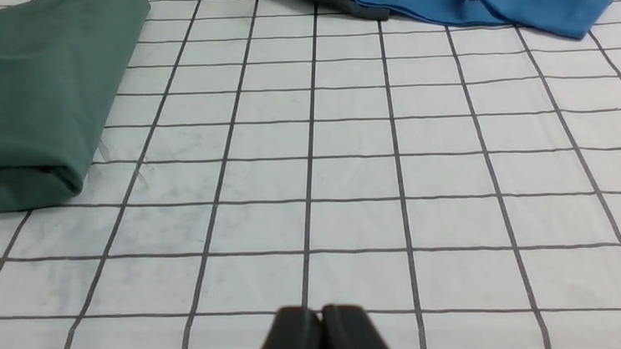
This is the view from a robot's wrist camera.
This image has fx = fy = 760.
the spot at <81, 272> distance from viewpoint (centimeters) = 37
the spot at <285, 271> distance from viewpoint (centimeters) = 36
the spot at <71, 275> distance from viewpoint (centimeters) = 36
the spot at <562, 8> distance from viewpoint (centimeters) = 55
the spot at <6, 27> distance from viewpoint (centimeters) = 51
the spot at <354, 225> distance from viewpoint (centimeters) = 38
